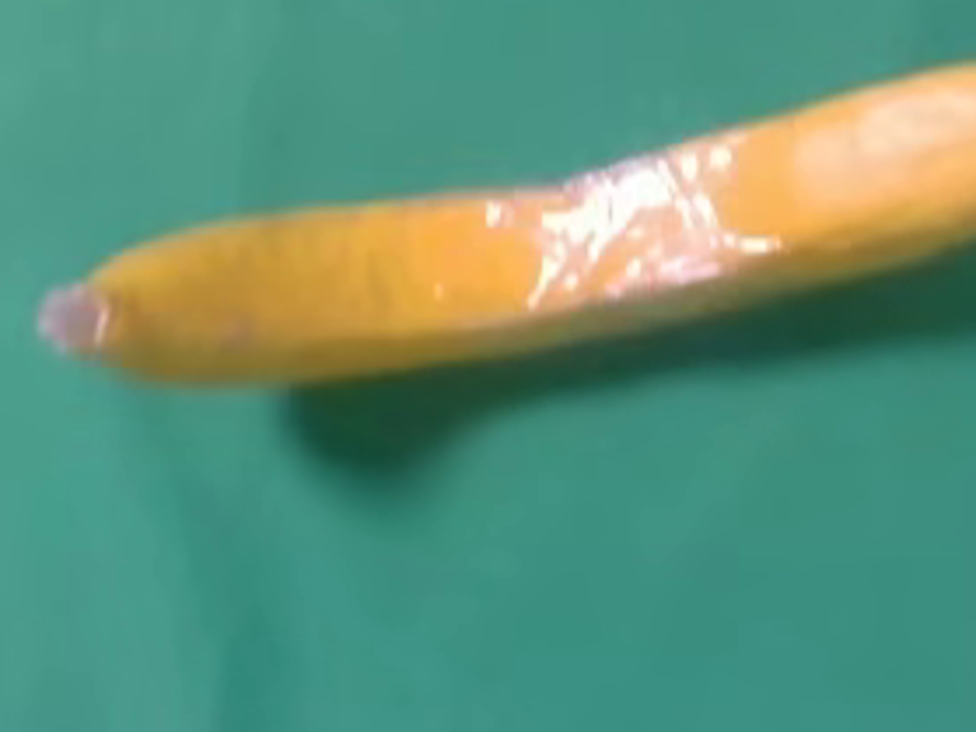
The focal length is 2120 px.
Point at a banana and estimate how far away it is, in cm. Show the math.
Pixel: (883, 176)
Edges: (587, 176), (620, 330)
Size in the image = √((620 - 587)² + (330 - 176)²) = 157 px
Actual size ≈ 2.8 cm
Depth = focal length · actual size / size in the image = 2120 · 2.8 / 157 = 37.8 cm
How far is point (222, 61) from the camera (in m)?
0.433
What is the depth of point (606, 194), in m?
0.381
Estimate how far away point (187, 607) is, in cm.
41.6
